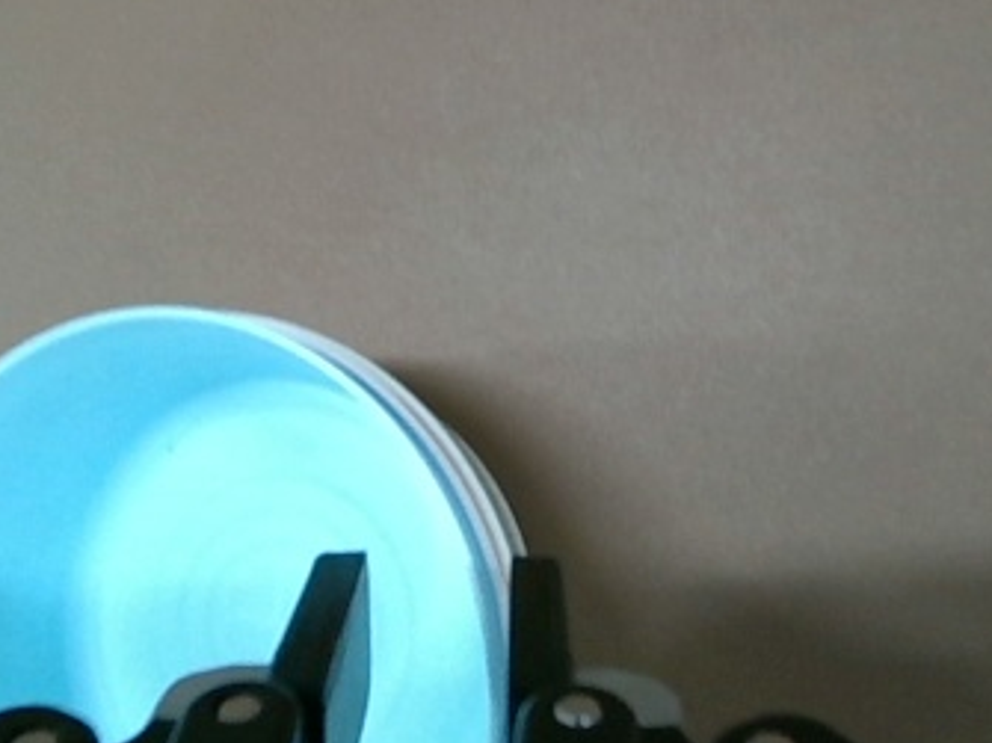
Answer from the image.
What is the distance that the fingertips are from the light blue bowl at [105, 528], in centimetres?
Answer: about 9.6 cm
